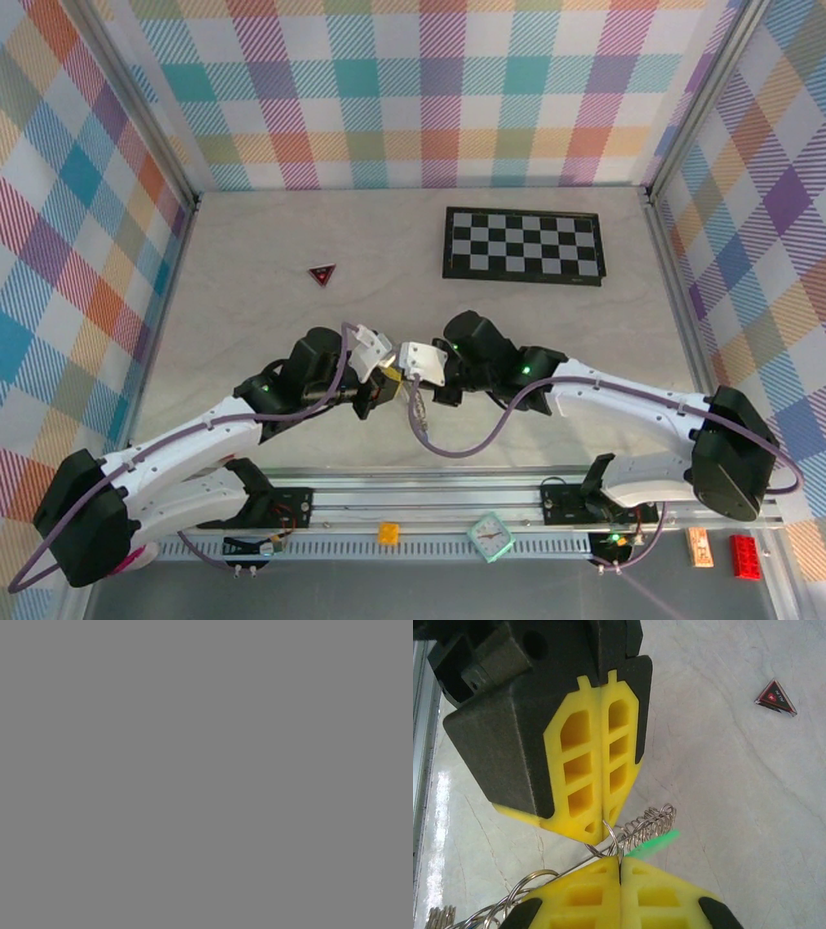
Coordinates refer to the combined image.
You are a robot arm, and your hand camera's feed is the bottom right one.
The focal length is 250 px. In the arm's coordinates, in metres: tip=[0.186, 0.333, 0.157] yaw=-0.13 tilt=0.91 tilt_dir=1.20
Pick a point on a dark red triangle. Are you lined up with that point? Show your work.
Dark red triangle: at (775, 697)
Where the gripper would land, going straight down: (571, 879)
Gap right in the picture ~ 0.285 m
Gap up in the picture ~ 0.251 m
Picture right, in the arm's axes = (cos(yaw), sin(yaw)) = (cos(-0.13), sin(-0.13)) = (0.992, -0.130)
Picture up, in the arm's axes = (-sin(yaw), cos(yaw)) = (0.130, 0.992)
Move = gap right * picture right + gap up * picture up = 0.285 * (0.992, -0.130) + 0.251 * (0.130, 0.992) = (0.315, 0.212) m
New position = tip + move = (0.186, 0.333) + (0.315, 0.212) = (0.501, 0.545) m
Distance to move = sqrt(0.315**2 + 0.212**2) = 0.380 m
Lined up (within 0.02 m)? 0.380 >= 0.02, so no
